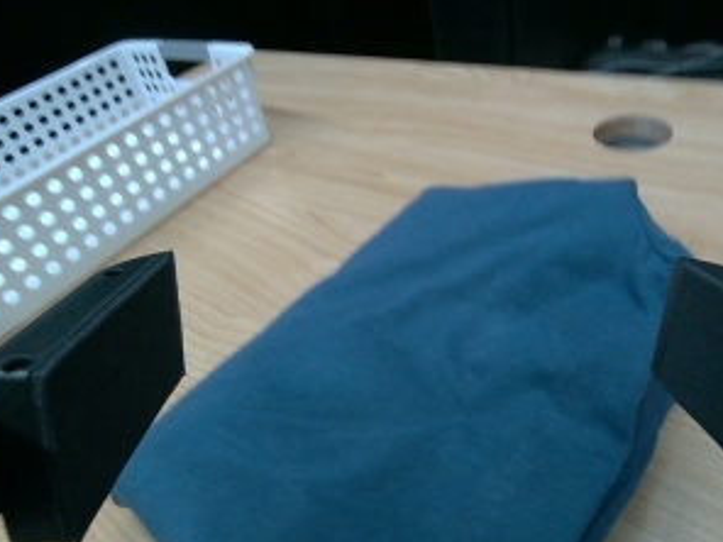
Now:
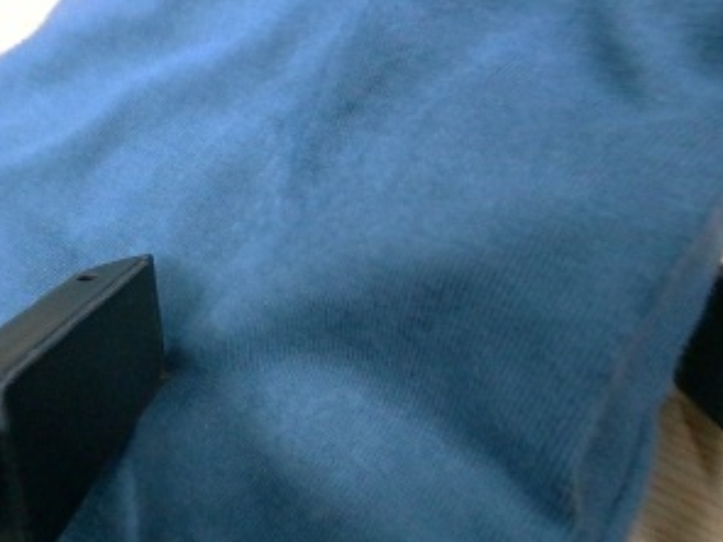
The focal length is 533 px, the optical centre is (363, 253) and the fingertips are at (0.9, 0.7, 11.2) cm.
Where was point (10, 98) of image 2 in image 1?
[356, 289]
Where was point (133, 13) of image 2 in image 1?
[422, 258]
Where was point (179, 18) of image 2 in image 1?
[445, 261]
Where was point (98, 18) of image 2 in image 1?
[404, 258]
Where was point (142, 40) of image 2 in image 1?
[426, 267]
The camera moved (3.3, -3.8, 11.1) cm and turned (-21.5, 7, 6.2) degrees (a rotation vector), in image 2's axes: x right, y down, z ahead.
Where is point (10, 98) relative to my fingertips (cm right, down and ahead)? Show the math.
Same point in image 1: (356, 289)
Lens distortion: small
Corrected for the turn = (356, 289) rotated by (21.5, -7, -6.2) degrees = (281, 87)
Parallax in x = 281 − 10 = 271 px
Pixels from centre = 281 − 363 = -82 px
Depth = (focal length × move right − pixels from centre × move ahead) ÷ parallax = (533 × 3.3 − (-82) × 11.1) ÷ 271 = (1758.9 − (-910.2)) ÷ 271 = 2669.1 ÷ 271 = 9.8 cm
Right of the camera = (x − centre x) × depth ÷ focal length = (10 − 363) × 9.8 ÷ 533 = -6.5 cm
Down from the camera = (y − centre y) × depth ÷ focal length = (98 − 253) × 9.8 ÷ 533 = -2.8 cm
From the fingertips = (right, down, depth) − fingertips = (-6.5, -2.8, 9.8) − (0.9, 0.7, 11.2) = (-7.4, -3.5, -1.4) cm
Between the fingers? no
